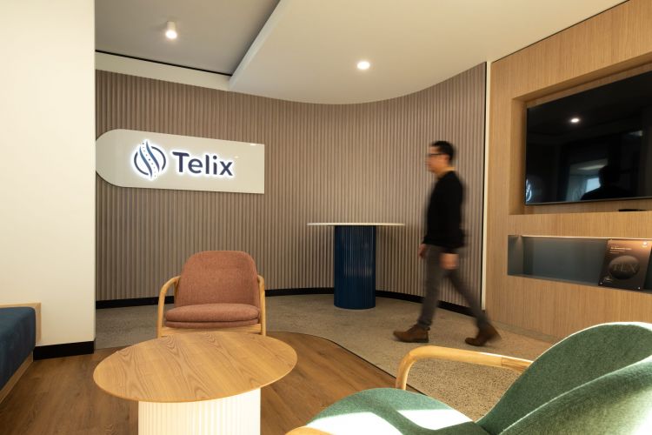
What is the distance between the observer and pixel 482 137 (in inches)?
176

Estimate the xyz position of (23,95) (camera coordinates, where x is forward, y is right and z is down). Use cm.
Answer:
(295, -233, -94)

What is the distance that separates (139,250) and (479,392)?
441 cm

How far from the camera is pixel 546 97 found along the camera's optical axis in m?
4.01

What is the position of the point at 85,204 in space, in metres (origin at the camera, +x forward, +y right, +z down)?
(3.13, -1.95, -0.10)

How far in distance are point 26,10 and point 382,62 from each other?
3356 millimetres

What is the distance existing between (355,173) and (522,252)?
2.82 metres

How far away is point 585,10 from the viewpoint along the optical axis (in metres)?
3.30

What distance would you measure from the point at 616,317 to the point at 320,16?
11.9 ft

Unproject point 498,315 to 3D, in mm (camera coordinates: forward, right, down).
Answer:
(4152, 1864, 1056)

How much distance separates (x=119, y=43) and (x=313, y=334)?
13.8 ft

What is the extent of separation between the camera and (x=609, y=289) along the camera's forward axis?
10.6 ft

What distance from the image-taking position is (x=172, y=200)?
528cm

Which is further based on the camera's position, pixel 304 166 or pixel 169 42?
pixel 304 166

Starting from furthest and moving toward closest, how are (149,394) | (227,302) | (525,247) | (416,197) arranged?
1. (416,197)
2. (525,247)
3. (227,302)
4. (149,394)

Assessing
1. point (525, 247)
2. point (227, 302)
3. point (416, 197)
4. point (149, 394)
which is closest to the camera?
point (149, 394)

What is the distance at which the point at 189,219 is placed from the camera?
211 inches

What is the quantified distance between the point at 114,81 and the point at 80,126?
2.26 meters

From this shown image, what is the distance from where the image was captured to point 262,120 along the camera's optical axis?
5828mm

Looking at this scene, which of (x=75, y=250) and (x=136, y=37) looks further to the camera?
(x=136, y=37)

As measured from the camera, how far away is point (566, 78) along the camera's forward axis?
3584mm

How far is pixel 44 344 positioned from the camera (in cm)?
299

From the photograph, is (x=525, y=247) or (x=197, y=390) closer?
(x=197, y=390)
